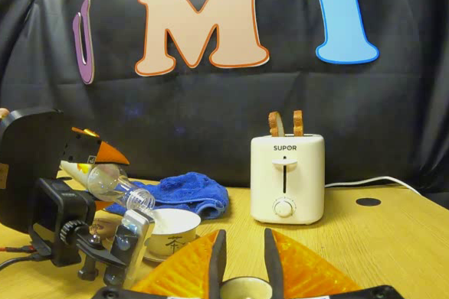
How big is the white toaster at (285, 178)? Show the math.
Physical size ≈ 12.4 cm
Endpoints: (250, 178), (324, 178)
Size in the image = 324 - 250 = 74 px
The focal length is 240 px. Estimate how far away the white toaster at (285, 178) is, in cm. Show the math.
Distance = focal length × physical size / size in the image = 240 × 12.4 / 74 = 40.2 cm
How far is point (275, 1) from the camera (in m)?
0.581
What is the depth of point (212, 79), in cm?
62.6
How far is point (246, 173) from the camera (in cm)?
66.7
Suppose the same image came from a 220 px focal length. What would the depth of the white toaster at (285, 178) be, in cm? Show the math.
Distance = focal length × physical size / size in the image = 220 × 12.4 / 74 = 36.9 cm
